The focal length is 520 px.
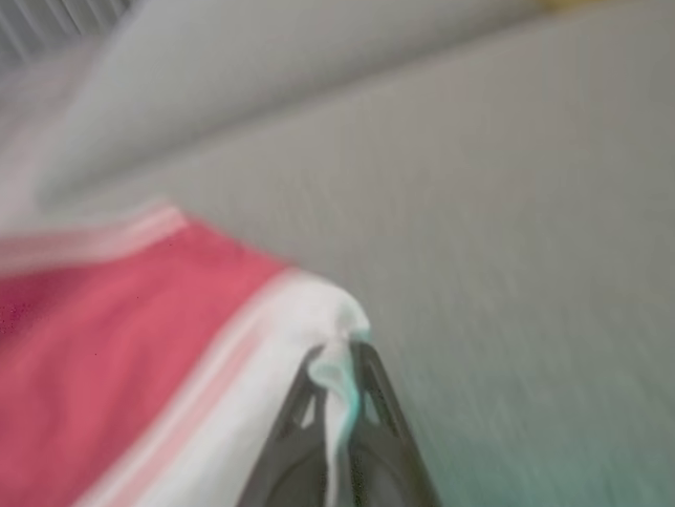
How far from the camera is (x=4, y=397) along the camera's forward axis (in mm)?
167

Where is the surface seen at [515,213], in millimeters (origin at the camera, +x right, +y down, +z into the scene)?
(63, -14, 186)

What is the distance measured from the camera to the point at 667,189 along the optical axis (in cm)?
17.5

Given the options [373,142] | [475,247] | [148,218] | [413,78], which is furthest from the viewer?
[413,78]

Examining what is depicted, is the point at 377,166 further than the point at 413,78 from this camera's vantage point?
No

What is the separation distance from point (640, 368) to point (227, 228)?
0.170m

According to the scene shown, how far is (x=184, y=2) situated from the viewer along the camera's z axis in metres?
0.779

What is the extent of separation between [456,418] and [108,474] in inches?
3.76

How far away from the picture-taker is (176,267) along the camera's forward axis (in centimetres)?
19.7

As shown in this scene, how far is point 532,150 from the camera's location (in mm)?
214

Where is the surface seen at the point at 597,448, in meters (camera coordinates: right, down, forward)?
(0.061, 0.046, 0.116)

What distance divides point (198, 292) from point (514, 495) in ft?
0.396

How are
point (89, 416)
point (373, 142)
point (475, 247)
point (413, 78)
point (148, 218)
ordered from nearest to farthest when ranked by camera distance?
point (89, 416)
point (475, 247)
point (148, 218)
point (373, 142)
point (413, 78)

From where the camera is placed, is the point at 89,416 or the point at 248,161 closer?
the point at 89,416

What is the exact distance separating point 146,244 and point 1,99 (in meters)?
3.141

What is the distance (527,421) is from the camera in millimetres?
126

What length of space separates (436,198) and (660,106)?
0.322ft

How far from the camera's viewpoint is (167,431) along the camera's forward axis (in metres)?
0.137

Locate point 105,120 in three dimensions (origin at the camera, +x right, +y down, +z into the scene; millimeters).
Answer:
(-240, -136, 552)

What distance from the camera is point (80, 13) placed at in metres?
3.290

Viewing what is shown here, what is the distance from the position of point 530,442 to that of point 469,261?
0.222 ft

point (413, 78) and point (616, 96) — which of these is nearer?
point (616, 96)

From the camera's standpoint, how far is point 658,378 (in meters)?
0.125
